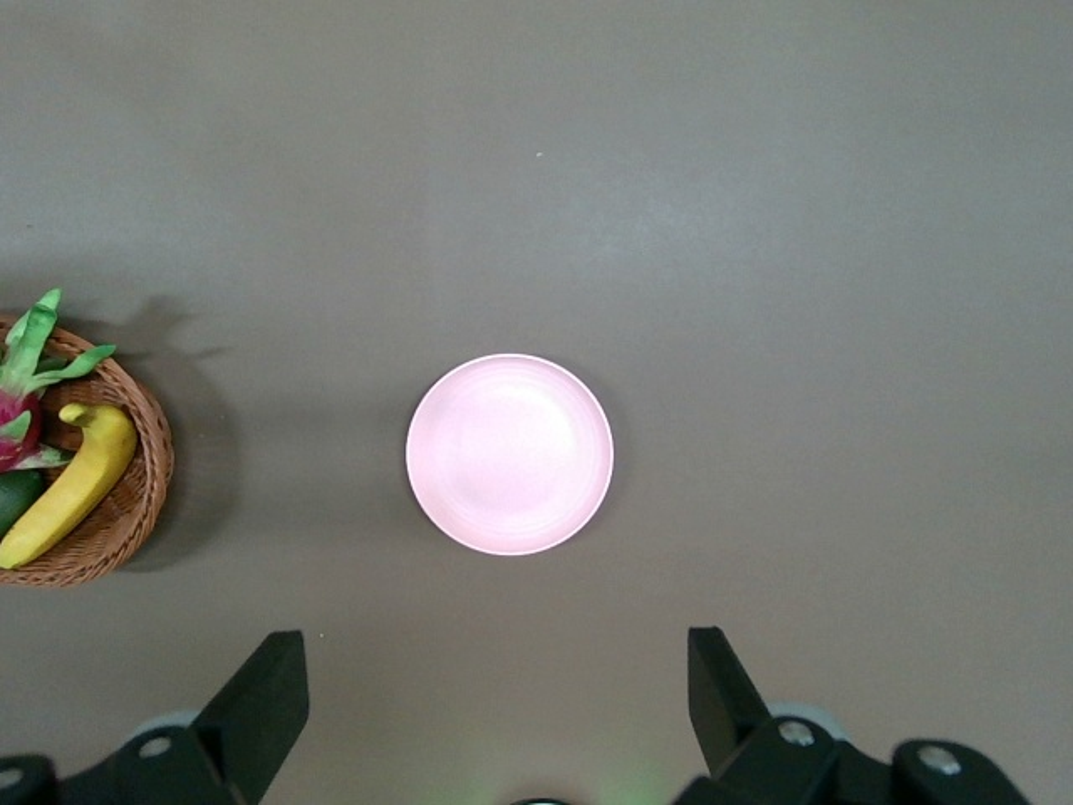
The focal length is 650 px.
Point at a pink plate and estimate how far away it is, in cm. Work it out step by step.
Location: (508, 443)
Opposite edges: (437, 382), (581, 525)
Span in the image = sqrt((581 - 437)^2 + (525 - 382)^2) = 203 px
True span ≈ 19.6 cm
Distance from the camera = focal length * true span / span in the image = 650 * 19.6 / 203 = 62.8 cm
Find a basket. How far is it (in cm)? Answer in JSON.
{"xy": [118, 527], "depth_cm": 61.8}
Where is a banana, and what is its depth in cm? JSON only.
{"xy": [109, 436], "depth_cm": 56.8}
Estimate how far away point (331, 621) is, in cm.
66.8
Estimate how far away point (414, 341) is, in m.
0.625
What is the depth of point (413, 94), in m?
0.591
